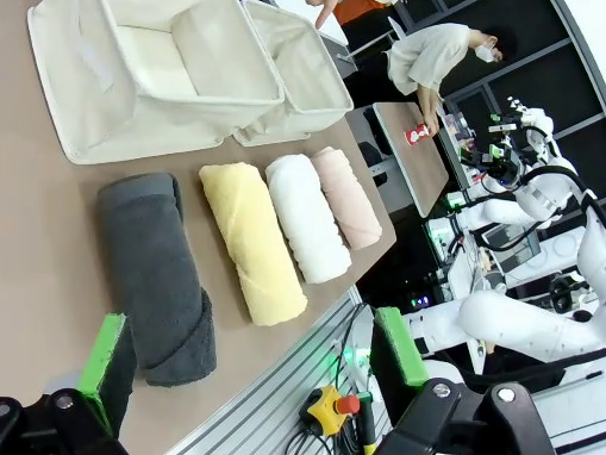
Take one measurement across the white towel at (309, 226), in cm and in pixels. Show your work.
True span ≈ 20.4 cm
Opposite edges: (282, 158), (330, 278)
Span in the image = √((330 − 282)² + (278 − 158)²) = 129 px
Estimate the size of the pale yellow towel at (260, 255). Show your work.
True span ≈ 21.2 cm
Opposite edges: (226, 164), (285, 320)
Span in the image = √((285 − 226)² + (320 − 164)²) = 167 px
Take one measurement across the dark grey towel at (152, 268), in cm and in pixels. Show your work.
True span ≈ 19.9 cm
Opposite edges: (128, 179), (184, 382)
Span in the image = √((184 − 128)² + (382 − 179)²) = 211 px
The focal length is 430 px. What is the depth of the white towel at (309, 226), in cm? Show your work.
Depth = focal length × true span / span in the image = 430 × 20.4 / 129 = 68.0 cm
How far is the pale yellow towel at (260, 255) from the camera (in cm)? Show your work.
Depth = focal length × true span / span in the image = 430 × 21.2 / 167 = 54.6 cm
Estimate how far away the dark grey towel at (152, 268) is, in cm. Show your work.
Depth = focal length × true span / span in the image = 430 × 19.9 / 211 = 40.6 cm
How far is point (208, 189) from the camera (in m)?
0.565
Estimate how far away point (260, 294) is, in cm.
53.0
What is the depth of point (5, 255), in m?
0.342
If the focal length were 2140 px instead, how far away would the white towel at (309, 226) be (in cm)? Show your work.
Depth = focal length × true span / span in the image = 2140 × 20.4 / 129 = 338.4 cm
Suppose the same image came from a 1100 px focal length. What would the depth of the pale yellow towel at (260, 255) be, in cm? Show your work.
Depth = focal length × true span / span in the image = 1100 × 21.2 / 167 = 139.6 cm
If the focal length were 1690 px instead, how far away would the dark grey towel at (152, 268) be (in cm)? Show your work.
Depth = focal length × true span / span in the image = 1690 × 19.9 / 211 = 159.4 cm
